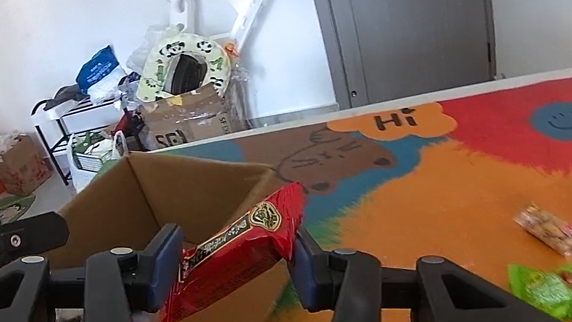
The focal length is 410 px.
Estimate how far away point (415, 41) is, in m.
1.789
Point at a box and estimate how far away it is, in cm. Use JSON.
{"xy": [22, 168], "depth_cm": 231.8}
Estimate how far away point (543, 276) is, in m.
0.196
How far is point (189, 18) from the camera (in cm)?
182.5
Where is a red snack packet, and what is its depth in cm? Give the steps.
Position in the image: (246, 247)
Edge pixels: (217, 233), (248, 281)
Span in the image = √((248 - 217)² + (281 - 233)²) = 57 px
Real span ≈ 1.8 cm
Distance = focal length · real span / span in the image = 410 · 1.8 / 57 = 12.9 cm
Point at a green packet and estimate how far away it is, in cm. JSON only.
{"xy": [555, 292], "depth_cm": 18.3}
